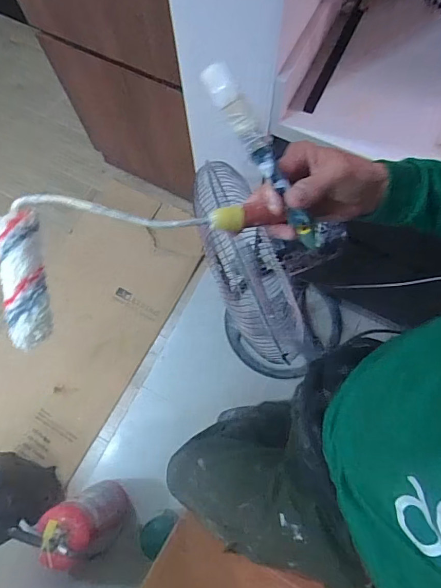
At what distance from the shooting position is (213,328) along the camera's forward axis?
4.884 feet

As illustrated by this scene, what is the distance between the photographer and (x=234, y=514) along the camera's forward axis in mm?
648

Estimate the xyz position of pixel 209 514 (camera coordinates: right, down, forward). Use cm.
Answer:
(-2.0, 35.8, 69.9)

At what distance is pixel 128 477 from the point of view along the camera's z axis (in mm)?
1416

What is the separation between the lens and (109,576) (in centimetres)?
121.9

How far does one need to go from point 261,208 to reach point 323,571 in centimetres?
46.6

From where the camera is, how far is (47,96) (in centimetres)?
185.6

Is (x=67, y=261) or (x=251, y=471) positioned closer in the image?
(x=251, y=471)

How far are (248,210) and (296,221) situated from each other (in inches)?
1.79

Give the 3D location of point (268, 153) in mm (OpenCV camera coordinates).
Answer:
(40, -123, 352)

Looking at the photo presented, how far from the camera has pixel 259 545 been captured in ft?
1.974

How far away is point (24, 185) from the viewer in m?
1.733

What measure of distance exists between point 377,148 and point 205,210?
35.4 cm

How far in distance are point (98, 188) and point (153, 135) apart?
1.716 ft

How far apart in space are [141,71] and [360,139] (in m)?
0.636

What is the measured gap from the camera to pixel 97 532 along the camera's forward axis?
3.697 feet

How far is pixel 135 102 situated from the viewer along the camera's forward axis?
1233mm

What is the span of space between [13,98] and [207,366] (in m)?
1.477

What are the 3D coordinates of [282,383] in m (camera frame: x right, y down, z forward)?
(0.214, 0.302, 1.475)
